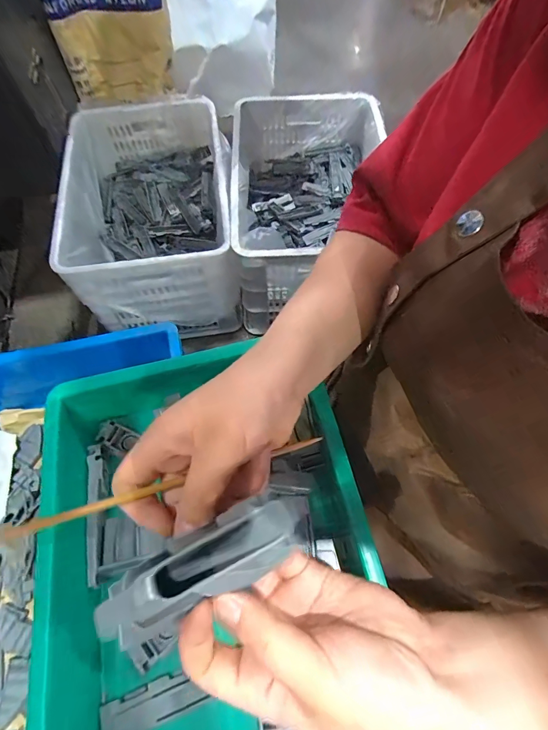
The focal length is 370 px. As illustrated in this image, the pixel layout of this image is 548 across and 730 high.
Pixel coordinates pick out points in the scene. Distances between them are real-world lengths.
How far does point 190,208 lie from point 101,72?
43.4cm

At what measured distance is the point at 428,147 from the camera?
269mm

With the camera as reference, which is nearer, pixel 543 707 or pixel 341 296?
pixel 543 707

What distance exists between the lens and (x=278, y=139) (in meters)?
1.021

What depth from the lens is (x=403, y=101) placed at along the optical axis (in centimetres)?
158.8

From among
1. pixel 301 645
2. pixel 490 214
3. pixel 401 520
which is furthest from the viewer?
pixel 401 520

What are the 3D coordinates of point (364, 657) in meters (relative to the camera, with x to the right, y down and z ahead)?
(0.041, 0.133, 0.167)

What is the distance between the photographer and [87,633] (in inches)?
12.19

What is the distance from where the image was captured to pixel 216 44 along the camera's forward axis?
3.659 ft

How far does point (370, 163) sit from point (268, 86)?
4.545ft

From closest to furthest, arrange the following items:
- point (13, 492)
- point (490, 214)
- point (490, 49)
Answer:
point (490, 214) → point (490, 49) → point (13, 492)

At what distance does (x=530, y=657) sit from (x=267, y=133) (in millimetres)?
1134

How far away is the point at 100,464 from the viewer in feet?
1.224

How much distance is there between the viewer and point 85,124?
0.896 m

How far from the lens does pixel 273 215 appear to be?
3.262 ft

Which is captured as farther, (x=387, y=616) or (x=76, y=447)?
(x=76, y=447)

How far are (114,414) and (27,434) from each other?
1.826ft

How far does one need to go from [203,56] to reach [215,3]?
0.124 metres

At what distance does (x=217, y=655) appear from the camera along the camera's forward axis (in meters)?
0.193

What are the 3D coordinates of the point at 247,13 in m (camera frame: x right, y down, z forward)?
(-0.077, -1.034, 1.082)

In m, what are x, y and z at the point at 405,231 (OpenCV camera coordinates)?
(0.106, -0.108, 0.296)

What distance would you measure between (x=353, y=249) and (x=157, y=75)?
108.1 centimetres

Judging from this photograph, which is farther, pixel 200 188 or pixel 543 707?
pixel 200 188
